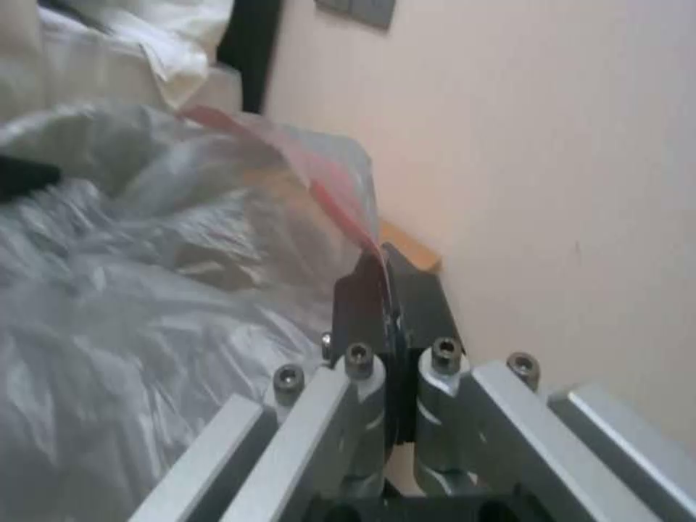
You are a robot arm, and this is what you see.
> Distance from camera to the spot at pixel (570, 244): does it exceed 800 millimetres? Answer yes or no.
No.
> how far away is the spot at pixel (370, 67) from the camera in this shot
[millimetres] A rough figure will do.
Looks like 658 millimetres.
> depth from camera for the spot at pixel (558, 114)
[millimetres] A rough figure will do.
I'd estimate 513 millimetres.
